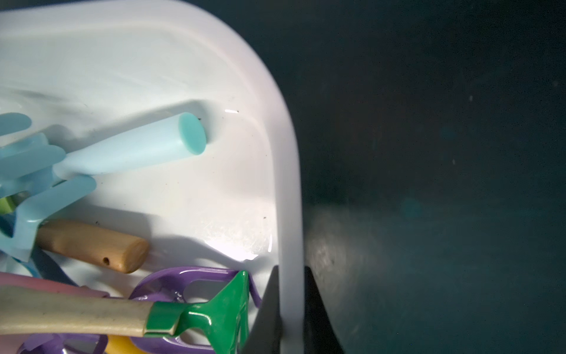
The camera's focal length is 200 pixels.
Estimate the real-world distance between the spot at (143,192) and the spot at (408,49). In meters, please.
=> About 0.183 m, straight-line.
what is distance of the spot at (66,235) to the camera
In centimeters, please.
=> Approximately 13.1 cm.
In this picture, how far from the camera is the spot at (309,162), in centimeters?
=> Approximately 13.1 cm.
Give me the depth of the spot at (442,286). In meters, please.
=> Around 0.131 m.
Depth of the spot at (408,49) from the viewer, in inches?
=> Close to 4.5 in.
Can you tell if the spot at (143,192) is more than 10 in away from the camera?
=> no
